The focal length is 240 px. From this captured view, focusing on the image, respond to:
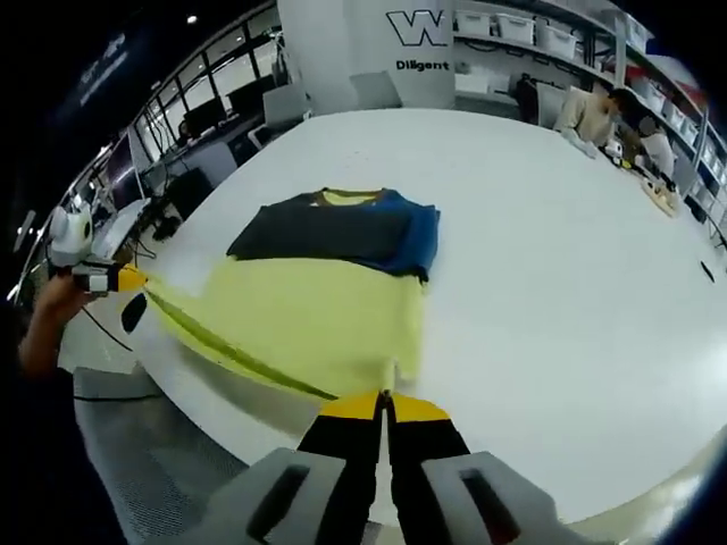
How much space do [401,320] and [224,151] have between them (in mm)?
2264

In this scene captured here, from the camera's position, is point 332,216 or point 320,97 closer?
point 332,216

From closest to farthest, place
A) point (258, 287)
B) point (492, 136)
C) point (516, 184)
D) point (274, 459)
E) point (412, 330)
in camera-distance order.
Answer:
point (274, 459)
point (412, 330)
point (258, 287)
point (516, 184)
point (492, 136)

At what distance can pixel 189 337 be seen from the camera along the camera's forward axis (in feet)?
0.667

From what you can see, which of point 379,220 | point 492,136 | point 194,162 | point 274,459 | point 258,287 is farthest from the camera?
point 194,162

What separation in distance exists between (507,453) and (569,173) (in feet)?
2.174

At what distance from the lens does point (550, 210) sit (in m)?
0.349

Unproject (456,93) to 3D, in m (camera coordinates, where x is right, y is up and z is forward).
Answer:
(0.608, 1.497, 1.357)

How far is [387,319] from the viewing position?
0.871 feet

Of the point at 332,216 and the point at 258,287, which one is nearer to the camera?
the point at 258,287

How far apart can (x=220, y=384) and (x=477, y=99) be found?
7.451 ft

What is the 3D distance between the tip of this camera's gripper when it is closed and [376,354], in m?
0.113

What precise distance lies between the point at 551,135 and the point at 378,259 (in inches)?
36.55

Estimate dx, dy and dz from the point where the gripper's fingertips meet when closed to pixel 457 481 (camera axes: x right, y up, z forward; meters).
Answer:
(0.010, 0.001, -0.081)

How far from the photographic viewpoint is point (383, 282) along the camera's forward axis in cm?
29.7

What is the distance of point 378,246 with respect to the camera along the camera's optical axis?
0.327 metres

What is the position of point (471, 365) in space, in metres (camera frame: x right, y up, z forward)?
(0.096, -0.082, 0.224)

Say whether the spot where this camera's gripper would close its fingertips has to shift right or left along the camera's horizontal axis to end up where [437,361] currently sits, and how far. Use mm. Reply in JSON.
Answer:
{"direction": "right", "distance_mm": 50}

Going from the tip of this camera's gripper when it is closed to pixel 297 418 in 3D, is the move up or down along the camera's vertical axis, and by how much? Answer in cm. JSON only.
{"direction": "down", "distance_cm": 8.4}

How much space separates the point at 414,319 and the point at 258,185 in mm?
544

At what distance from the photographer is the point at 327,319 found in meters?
0.275

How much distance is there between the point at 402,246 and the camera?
1.049 ft

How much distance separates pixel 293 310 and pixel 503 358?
253mm

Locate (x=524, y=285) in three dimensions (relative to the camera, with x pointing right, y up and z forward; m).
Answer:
(0.188, -0.001, 0.269)

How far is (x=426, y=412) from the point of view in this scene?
88mm

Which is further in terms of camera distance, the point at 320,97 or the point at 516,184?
the point at 320,97

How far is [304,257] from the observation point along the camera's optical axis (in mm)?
344
